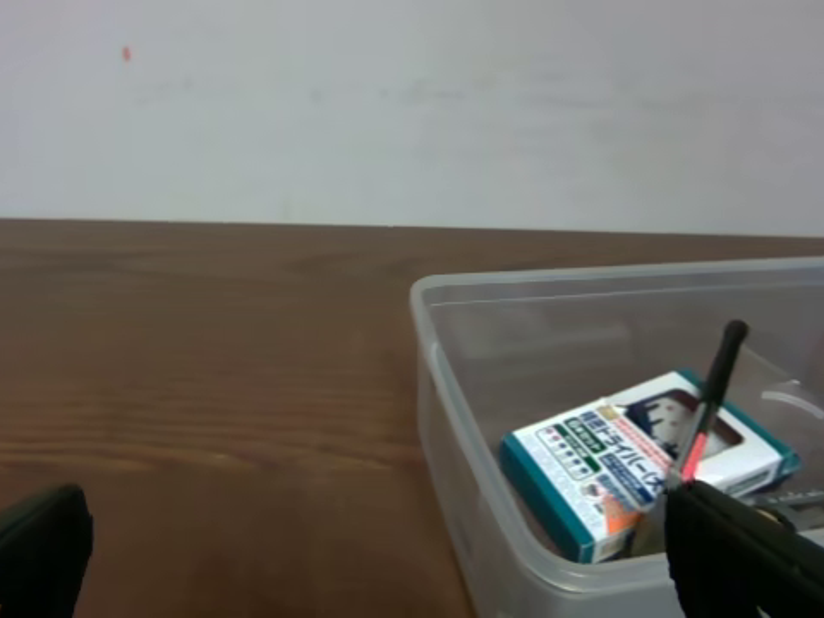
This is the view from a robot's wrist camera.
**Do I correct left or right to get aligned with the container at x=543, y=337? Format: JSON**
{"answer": "right"}

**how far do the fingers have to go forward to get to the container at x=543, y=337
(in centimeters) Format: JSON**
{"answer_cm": 23.4}

